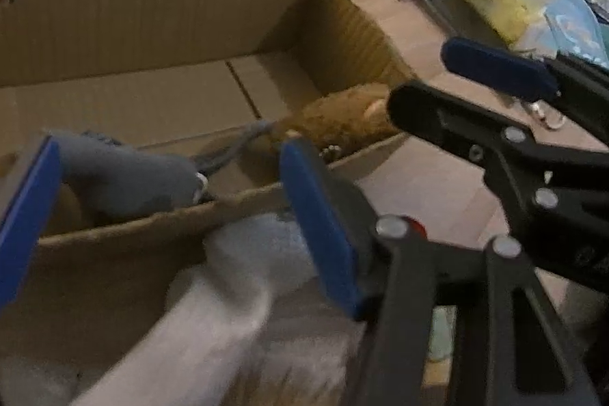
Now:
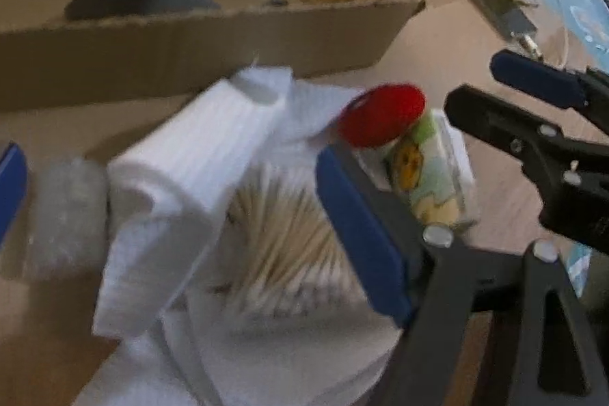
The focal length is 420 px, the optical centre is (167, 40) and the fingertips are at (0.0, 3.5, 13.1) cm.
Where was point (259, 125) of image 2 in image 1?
[236, 352]
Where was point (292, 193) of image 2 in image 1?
[273, 380]
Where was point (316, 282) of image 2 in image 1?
out of view
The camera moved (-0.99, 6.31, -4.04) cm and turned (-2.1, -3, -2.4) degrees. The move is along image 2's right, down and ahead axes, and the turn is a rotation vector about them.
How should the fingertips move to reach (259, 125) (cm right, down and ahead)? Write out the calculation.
Match in image 1: (236, 352)
Lens distortion: too large to triangulate
Depth: about 14.5 cm
Right of the camera = (x - centre x) * depth / focal length = (259 - 167) * 14.5 / 420 = 3.2 cm
Down from the camera = (y - centre y) * depth / focal length = (125 - 40) * 14.5 / 420 = 2.9 cm
Offset = (right, down, depth) - fingertips = (3.2, 2.9, 14.5) - (0.0, 3.5, 13.1) = (3.2, -0.6, 1.4) cm
Between the fingers? maybe
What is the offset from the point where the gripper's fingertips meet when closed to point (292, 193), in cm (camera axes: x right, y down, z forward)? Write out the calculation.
Match in image 1: (273, 380)
Lens distortion: too large to triangulate
Depth: about 15.8 cm
Right of the camera: about 5.1 cm
Down from the camera: about 6.3 cm
Offset = (right, down, depth) - fingertips = (5.1, 6.3, 15.8) - (0.0, 3.5, 13.1) = (5.1, 2.8, 2.7) cm
Between the fingers? no
